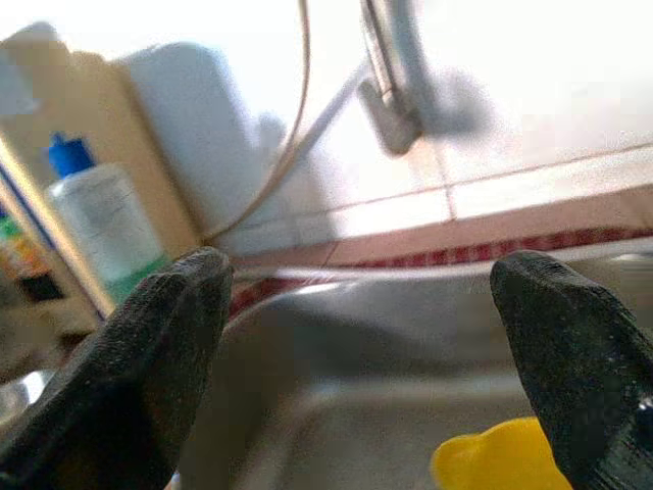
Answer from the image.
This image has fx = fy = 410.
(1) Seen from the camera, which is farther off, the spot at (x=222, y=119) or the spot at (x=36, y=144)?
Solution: When the spot at (x=222, y=119) and the spot at (x=36, y=144) are compared by camera distance, the farther is the spot at (x=222, y=119).
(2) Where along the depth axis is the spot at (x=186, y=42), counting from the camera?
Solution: Along the camera's viewing axis, the spot at (x=186, y=42) is 16.9 in out.
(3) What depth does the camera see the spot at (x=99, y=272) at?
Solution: The spot at (x=99, y=272) lies at roughly 13.8 in from the camera.
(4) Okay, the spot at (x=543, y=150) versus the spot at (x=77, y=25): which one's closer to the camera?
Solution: Comparing the spot at (x=543, y=150) with the spot at (x=77, y=25), the nearer to the camera is the spot at (x=543, y=150).
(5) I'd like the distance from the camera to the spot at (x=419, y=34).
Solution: The distance from the camera to the spot at (x=419, y=34) is 14.0 in.
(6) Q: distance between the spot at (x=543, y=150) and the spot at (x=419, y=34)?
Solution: The spot at (x=419, y=34) lies at a distance from the spot at (x=543, y=150) of about 6.0 in.
